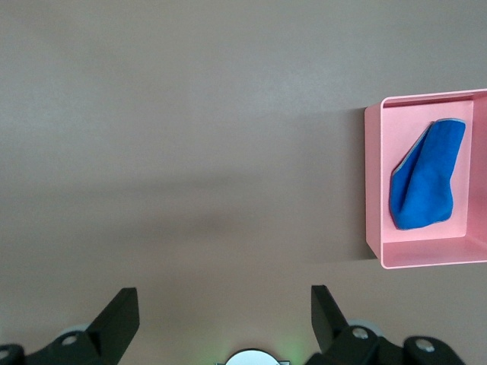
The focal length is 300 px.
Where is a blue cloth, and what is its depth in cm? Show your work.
Position in the image: (421, 198)
Endpoints: (416, 228), (433, 123)
Span in the image = sqrt((433 - 416)^2 + (228 - 123)^2) = 106 px
Physical span: about 22.0 cm
Distance from the camera = focal length * physical span / span in the image = 300 * 22.0 / 106 = 62.3 cm
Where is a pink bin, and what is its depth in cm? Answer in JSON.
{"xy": [396, 121], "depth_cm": 60.9}
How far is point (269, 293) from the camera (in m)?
0.688
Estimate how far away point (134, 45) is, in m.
0.594
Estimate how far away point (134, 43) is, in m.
0.594
